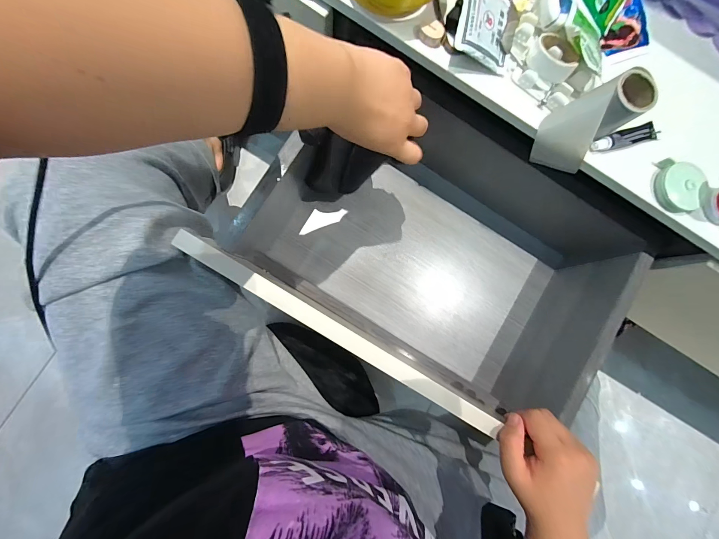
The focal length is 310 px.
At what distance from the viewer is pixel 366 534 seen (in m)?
0.167

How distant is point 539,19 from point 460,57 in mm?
83

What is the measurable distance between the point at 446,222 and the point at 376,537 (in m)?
0.432

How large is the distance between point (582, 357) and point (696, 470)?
818 mm

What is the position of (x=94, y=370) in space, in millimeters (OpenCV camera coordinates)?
(-249, 94, 287)

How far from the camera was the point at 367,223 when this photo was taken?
49.9 cm

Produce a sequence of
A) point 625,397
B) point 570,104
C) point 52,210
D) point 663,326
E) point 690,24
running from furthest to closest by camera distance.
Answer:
point 625,397 → point 663,326 → point 690,24 → point 570,104 → point 52,210

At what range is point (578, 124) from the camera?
0.985 ft

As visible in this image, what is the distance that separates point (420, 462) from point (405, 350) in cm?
14.1

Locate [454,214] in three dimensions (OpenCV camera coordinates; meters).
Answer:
(0.159, -0.092, 0.514)

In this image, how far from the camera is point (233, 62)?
154 millimetres

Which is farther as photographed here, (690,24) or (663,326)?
(663,326)

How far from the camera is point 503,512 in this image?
34.1 cm

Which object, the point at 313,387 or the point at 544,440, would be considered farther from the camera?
the point at 313,387

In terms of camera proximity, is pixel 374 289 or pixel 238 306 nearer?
pixel 238 306

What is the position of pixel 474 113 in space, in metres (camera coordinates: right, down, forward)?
(0.136, -0.184, 0.363)

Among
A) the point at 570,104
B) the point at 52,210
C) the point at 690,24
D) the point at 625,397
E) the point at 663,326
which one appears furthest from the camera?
the point at 625,397

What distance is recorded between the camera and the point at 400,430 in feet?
1.451

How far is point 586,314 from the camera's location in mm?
412

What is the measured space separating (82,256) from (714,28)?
0.702 meters

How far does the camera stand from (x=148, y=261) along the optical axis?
296 millimetres

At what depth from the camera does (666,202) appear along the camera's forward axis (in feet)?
1.050

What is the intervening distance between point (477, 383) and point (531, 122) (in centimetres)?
38.3
